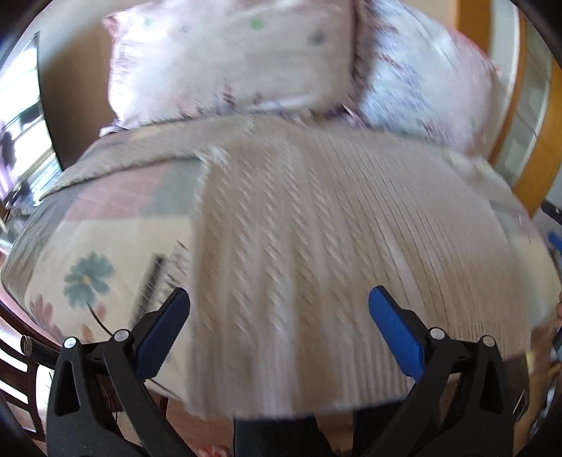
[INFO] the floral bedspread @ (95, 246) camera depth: 0.178 m
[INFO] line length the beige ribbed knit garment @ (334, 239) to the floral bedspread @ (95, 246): 0.258 m
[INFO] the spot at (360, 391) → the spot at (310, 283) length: 0.091 m
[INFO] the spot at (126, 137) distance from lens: 0.358 m
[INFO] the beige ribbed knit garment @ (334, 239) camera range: 0.191 m
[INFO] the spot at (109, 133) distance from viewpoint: 0.396 m
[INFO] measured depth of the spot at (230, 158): 0.268 m
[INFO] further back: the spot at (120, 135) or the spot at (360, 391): The spot at (120, 135)
